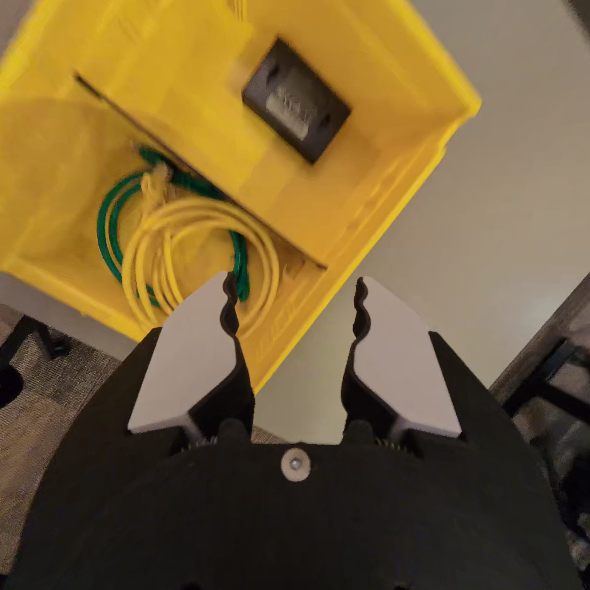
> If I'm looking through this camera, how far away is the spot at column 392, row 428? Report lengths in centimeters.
6.3 cm
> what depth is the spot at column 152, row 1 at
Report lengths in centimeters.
15.7 cm
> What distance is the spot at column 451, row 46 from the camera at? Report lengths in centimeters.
24.4 cm
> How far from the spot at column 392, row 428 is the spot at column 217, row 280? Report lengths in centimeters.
9.1 cm
